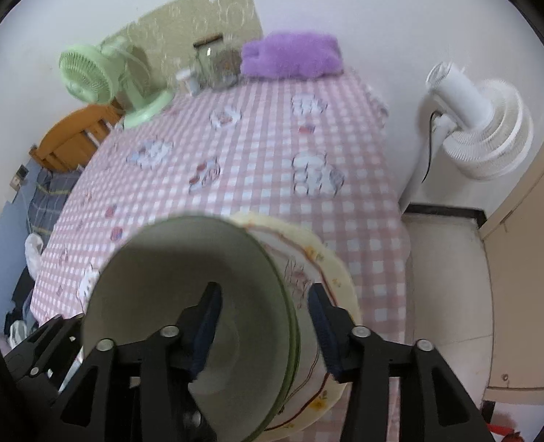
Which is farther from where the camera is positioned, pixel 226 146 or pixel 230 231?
pixel 226 146

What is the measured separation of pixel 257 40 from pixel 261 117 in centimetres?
26.2

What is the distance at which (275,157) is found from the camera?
12.00 inches

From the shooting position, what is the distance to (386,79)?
1.507ft

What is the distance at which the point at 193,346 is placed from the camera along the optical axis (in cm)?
6.7

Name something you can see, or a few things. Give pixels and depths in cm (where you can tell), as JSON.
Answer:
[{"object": "plate", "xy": [324, 259], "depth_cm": 17.5}, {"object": "white floor fan", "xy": [480, 127]}]

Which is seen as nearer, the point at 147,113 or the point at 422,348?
the point at 422,348

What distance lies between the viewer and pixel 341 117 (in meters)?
0.328

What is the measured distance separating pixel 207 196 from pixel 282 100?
0.804ft

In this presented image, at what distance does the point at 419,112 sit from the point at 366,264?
0.598m

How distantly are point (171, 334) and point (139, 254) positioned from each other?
70 millimetres

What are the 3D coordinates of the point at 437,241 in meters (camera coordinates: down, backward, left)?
(0.089, -0.877, -0.810)

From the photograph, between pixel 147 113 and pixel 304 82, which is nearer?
pixel 304 82

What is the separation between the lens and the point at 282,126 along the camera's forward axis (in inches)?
13.35

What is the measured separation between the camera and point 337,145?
0.970ft

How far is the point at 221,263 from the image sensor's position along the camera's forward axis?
0.117m

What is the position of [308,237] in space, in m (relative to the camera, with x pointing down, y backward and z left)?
(0.014, -0.188, -0.031)

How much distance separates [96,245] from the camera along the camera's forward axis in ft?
0.974
